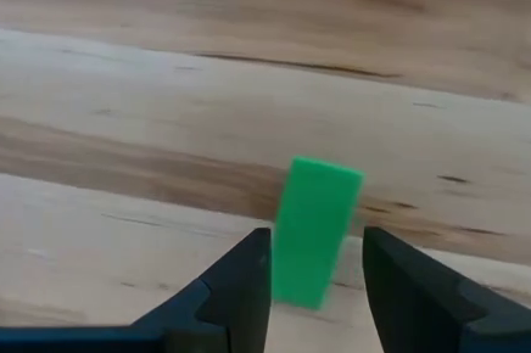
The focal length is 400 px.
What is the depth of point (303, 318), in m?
0.13
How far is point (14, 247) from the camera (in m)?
0.13
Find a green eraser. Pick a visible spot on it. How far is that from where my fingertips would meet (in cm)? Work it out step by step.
Where the fingertips would meet: at (323, 242), depth ≈ 10.9 cm
Green eraser: at (320, 191), depth ≈ 10.9 cm
Ahead = object depth - fingertip depth = 10.9 - 10.9 = 0.0 cm
Right of the fingertips ≈ -0.1 cm
Down from the fingertips ≈ -1.4 cm
Total distance = sqrt(ahead^2 + right^2 + down^2) = sqrt(0.0^2 + (-0.1)^2 + (-1.4)^2) = 1.4 cm
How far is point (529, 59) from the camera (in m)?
0.10
